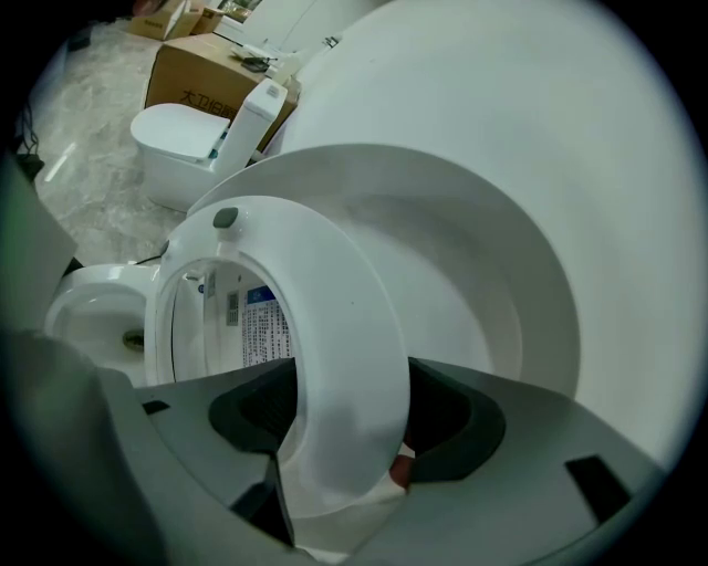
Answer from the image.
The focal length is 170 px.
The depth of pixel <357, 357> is 3 inches.
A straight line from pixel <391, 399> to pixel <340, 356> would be 1 inch long.
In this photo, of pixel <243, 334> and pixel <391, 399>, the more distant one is pixel <243, 334>.
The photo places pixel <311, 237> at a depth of 4 inches.
